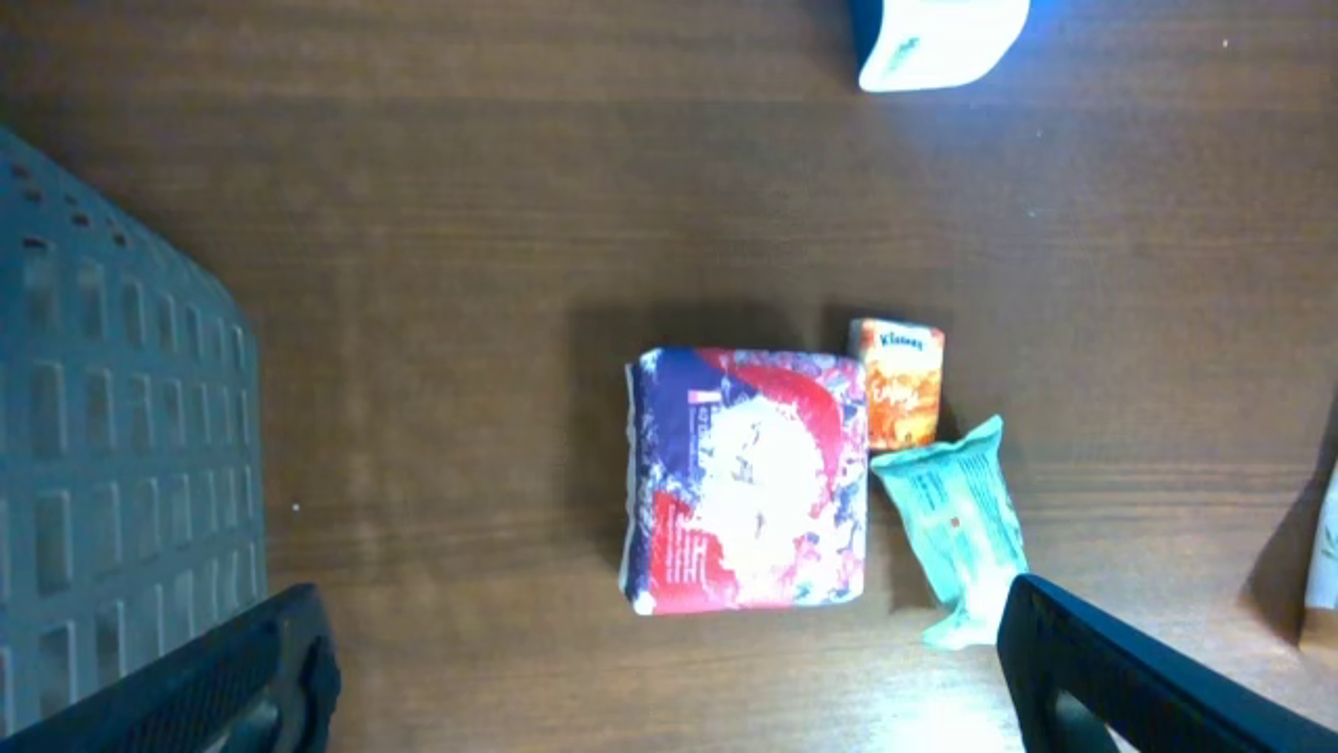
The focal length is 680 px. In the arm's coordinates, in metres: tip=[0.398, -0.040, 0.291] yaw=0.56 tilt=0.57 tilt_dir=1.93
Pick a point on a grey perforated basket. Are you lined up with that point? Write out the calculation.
Grey perforated basket: at (132, 509)
Spot straight below the gripper: (604, 490)
Gap right in the image ≈ -0.169 m
Gap up in the image ≈ 0.001 m
Image right, in the arm's axes = (cos(yaw), sin(yaw)) = (cos(0.56), sin(0.56)) = (0.847, 0.531)
Image up, in the arm's axes = (-sin(yaw), cos(yaw)) = (-0.531, 0.847)
Move = gap right * image right + gap up * image up = -0.169 * (0.847, 0.531) + 0.001 * (-0.531, 0.847) = (-0.144, -0.089) m
Target = tip + move = (0.398, -0.040) + (-0.144, -0.089) = (0.254, -0.129) m
Length of the move = sqrt((-0.144)^2 + (-0.089)^2) = 0.169 m
Lined up (within 0.02 m)? 0.169 >= 0.02, so no
